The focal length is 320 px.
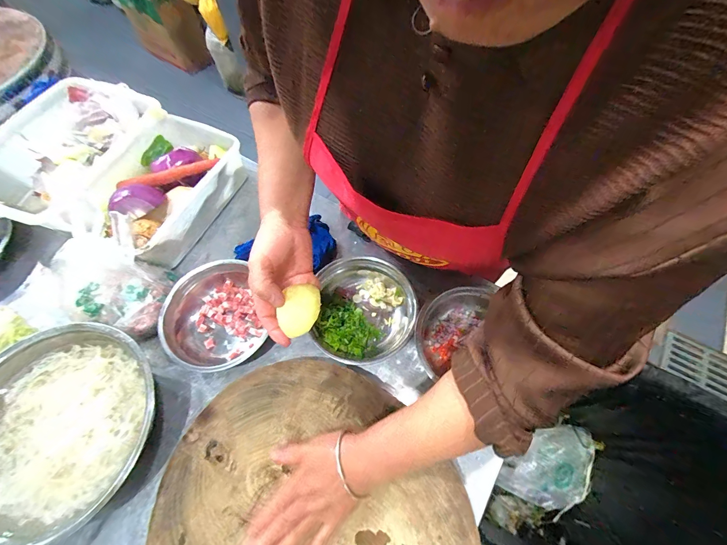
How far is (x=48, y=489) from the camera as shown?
1.385 feet

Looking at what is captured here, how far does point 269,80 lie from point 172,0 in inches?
86.49

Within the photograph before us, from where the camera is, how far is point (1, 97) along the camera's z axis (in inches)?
29.25

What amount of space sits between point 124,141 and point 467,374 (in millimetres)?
745

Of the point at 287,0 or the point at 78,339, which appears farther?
the point at 78,339

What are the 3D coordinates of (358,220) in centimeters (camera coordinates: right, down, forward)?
(-0.7, -7.1, 44.2)

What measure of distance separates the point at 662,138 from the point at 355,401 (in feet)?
1.371

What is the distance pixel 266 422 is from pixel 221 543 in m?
0.136

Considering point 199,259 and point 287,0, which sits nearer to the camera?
point 287,0

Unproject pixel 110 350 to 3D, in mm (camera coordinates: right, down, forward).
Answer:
(-386, 119, 500)

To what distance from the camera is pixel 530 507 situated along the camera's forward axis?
941 mm

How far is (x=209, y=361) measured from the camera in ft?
1.725

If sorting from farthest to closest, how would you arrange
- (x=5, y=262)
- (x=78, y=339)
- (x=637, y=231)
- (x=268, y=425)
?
1. (x=5, y=262)
2. (x=78, y=339)
3. (x=268, y=425)
4. (x=637, y=231)

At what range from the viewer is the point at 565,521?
0.846 m

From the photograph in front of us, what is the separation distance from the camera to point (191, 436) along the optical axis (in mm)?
433

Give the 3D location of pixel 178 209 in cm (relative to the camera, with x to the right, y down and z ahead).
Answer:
(-32.3, -11.0, 57.2)

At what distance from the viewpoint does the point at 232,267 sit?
1.868 feet

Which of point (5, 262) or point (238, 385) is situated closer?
point (238, 385)

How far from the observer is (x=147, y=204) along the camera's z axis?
0.585 metres

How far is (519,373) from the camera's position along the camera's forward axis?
291mm

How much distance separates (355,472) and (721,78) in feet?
1.380

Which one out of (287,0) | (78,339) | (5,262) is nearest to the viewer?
(287,0)

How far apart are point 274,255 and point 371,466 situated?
0.853ft
